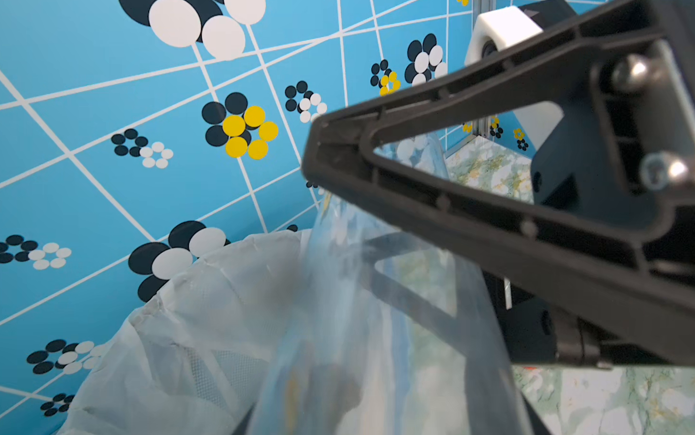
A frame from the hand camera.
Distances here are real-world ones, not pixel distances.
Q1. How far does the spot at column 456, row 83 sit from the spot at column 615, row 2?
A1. 3.6 cm

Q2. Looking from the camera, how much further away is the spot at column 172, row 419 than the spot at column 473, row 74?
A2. 27.3 cm

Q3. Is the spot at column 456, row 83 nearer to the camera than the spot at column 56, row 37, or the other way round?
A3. the spot at column 456, row 83

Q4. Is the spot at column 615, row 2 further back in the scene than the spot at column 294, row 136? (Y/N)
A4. N

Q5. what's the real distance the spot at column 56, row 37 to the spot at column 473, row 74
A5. 48.5 cm

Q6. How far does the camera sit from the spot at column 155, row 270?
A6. 57.2 cm

